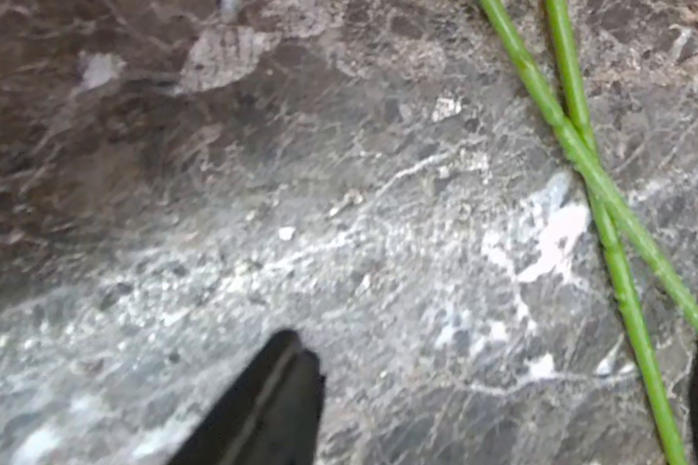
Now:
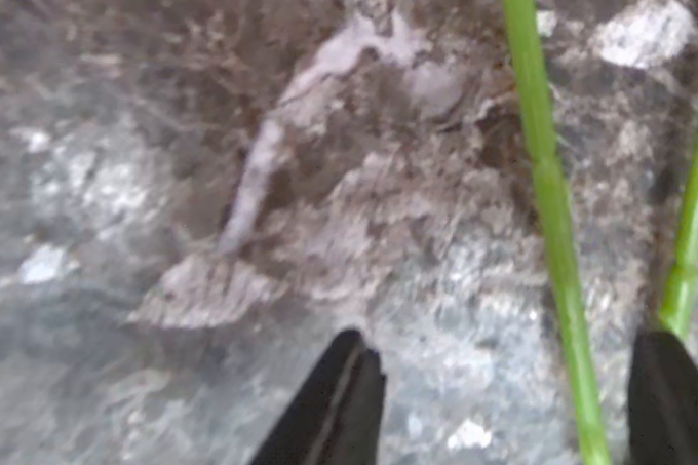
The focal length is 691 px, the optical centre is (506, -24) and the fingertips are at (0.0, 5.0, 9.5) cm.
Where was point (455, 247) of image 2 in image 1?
out of view
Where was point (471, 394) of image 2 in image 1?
[436, 77]
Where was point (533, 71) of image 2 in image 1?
out of view
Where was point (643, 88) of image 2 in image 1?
out of view
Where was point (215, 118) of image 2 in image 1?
out of view
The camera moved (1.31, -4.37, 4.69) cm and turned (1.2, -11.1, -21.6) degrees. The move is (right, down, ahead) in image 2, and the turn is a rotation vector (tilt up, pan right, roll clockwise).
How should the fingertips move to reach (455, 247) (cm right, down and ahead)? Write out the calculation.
In image 1: out of view, so can't triangulate
Depth ~ 11.4 cm
Right of the camera ~ -0.8 cm
Down from the camera ~ 4.2 cm
From the fingertips = (right, down, depth) - fingertips = (-0.8, 4.2, 11.4) - (0.0, 5.0, 9.5) = (-0.8, -0.8, 1.9) cm
Between the fingers? no
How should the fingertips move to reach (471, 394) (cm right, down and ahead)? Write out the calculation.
In image 1: (436, 77)
Lens distortion: small
Corrected for the turn = (436, 77) rotated by (-1.2, 11.1, 21.6) degrees = (532, 83)
Parallax in y = 83 - 394 = -311 px
Pixels from centre = 83 - (-24) = 107 px
Depth = (focal length * move down - pixels from centre * move ahead) / parallax = (691 * (-4.37) - 107 * 4.69) / (-311) = (-3019.67 - 501.83) / (-311) = -3521.5 / (-311) = 11.3 cm
Right of the camera ~ -0.6 cm
Down from the camera ~ 6.4 cm
From the fingertips = (right, down, depth) - fingertips = (-0.6, 6.4, 11.3) - (0.0, 5.0, 9.5) = (-0.6, 1.4, 1.8) cm
Between the fingers? no
